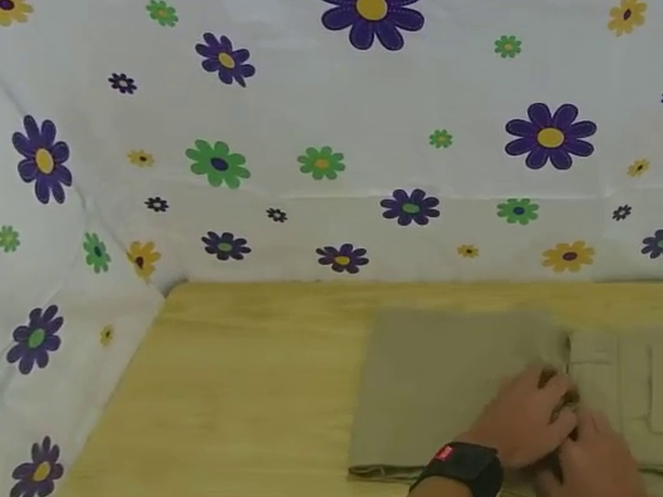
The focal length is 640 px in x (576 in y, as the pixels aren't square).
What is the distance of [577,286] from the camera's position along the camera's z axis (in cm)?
83.8

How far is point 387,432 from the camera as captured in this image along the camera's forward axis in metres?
0.70

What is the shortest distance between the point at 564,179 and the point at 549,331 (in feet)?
0.70

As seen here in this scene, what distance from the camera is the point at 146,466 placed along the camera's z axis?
0.77 m

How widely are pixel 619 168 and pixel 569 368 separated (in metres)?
0.27

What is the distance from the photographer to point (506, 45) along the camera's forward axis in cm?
60.0

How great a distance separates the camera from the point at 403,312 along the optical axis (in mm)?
838

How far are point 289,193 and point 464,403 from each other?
1.138ft

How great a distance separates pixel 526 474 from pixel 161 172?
22.60 inches

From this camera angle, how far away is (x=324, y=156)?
0.75m

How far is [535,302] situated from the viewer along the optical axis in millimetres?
824

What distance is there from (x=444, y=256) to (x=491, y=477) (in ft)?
1.24

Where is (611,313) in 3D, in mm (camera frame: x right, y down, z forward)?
(357, 97, 778)

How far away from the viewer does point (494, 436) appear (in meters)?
0.62

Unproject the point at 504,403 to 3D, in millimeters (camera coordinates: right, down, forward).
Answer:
(176, 181, 653)

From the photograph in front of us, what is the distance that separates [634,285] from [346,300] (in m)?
0.40

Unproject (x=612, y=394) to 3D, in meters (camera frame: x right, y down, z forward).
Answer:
(0.306, 0.184, 0.667)

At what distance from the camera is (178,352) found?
35.29 inches
